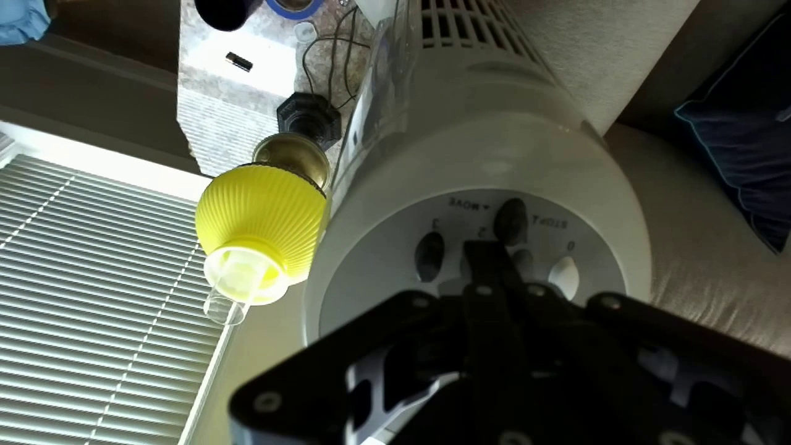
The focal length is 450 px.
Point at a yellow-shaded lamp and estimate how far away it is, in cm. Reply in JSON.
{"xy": [259, 212], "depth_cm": 59.7}
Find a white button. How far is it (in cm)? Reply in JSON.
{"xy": [564, 274], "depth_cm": 15.7}
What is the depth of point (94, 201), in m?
1.02
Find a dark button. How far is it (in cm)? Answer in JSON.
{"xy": [429, 252], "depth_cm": 15.4}
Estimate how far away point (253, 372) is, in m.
0.84
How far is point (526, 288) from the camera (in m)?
0.13
